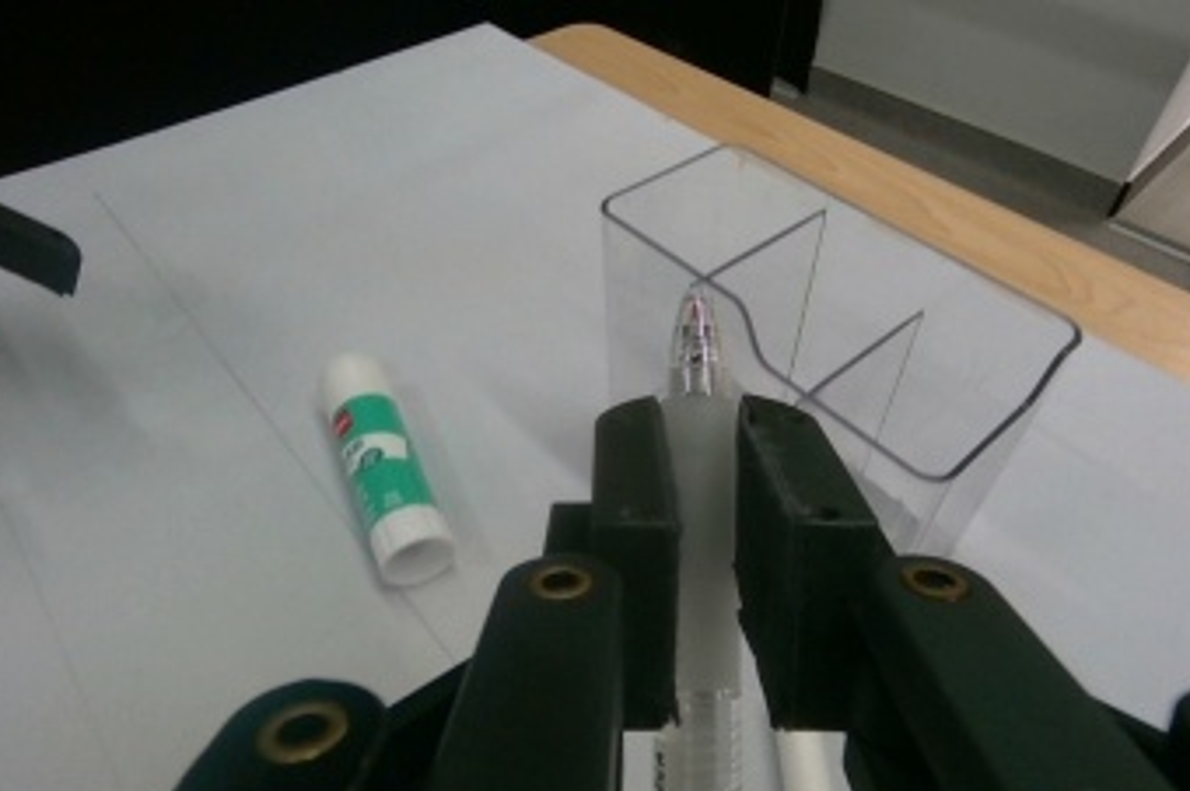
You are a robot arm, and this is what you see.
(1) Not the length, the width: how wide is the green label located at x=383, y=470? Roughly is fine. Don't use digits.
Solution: Two centimetres.
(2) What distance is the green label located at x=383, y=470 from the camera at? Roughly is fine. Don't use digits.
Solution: Twenty-six centimetres.
